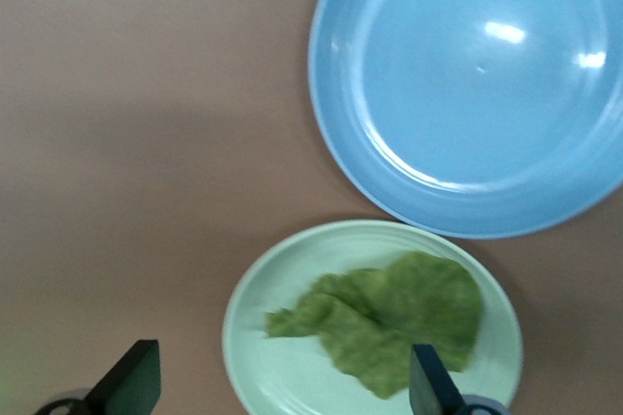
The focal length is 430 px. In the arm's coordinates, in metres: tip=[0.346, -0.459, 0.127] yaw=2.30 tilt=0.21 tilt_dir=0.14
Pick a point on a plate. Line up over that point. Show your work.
Plate: pixel (317, 410)
Where the gripper would land: (317, 252)
Offset right in the picture ≈ -0.002 m
Offset up in the picture ≈ -0.130 m
Picture right, in the arm's axes = (cos(yaw), sin(yaw)) = (cos(2.30), sin(2.30)) = (-0.666, 0.746)
Picture up, in the arm's axes = (-sin(yaw), cos(yaw)) = (-0.746, -0.666)
Move = offset right × picture right + offset up × picture up = -0.002 × (-0.666, 0.746) + (-0.130) × (-0.746, -0.666) = (0.098, 0.085) m
Goal = tip + move = (0.346, -0.459) + (0.098, 0.085) = (0.444, -0.374) m
Length of the move = √(0.098² + 0.085²) = 0.130 m
Lined up before moving (within 0.02 m)? 0.130 ≥ 0.02, so no
